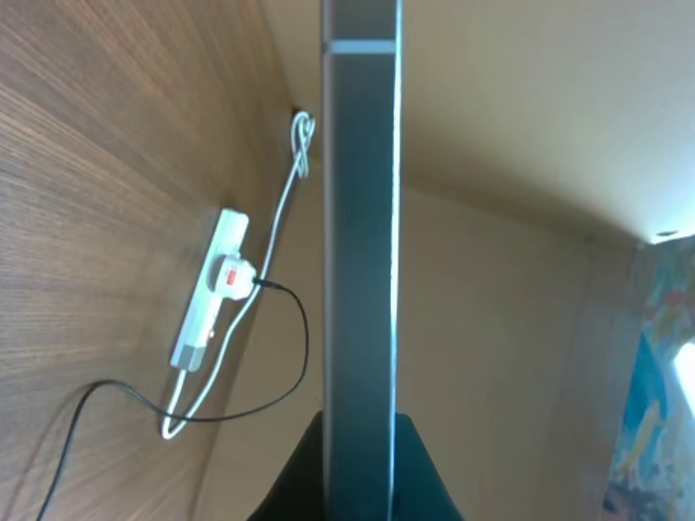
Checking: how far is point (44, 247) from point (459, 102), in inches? The segment joining point (44, 247) and point (459, 102) has a length of 19.7 inches.
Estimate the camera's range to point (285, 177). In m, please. The z-distance from the camera to point (285, 177) is 0.892 metres.
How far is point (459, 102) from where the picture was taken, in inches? Seen from the camera, point (459, 102) lies at a depth of 24.7 inches.
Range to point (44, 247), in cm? From the viewpoint of this photo, point (44, 247) is 30.6 centimetres away.
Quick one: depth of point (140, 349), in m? The estimated depth of point (140, 349) from the camera is 0.491 metres.
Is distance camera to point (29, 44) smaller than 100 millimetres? No.
